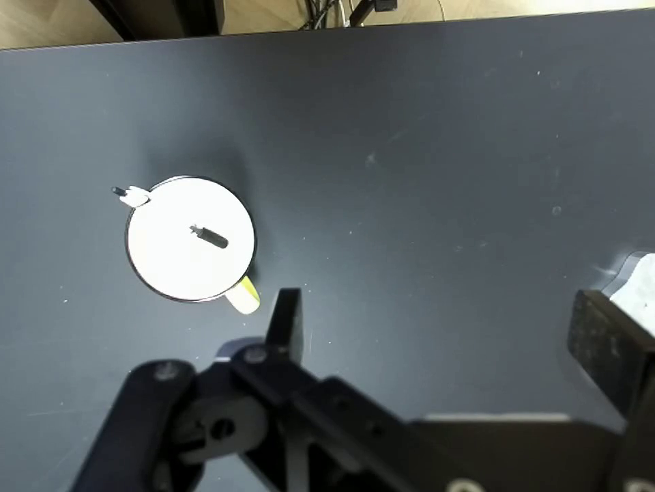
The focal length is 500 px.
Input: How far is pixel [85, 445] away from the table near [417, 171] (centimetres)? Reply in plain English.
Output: Going straight from pixel [85, 445] to the table near [417, 171] covers 40.8 centimetres.
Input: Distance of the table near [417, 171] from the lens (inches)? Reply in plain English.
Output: From the viewpoint of this photo, the table near [417, 171] is 19.3 inches away.
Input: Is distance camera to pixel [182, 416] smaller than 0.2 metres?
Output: Yes.
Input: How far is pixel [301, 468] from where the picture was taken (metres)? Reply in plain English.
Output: From the lens, pixel [301, 468] is about 0.098 metres away.
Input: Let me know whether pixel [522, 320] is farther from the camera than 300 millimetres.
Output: Yes.
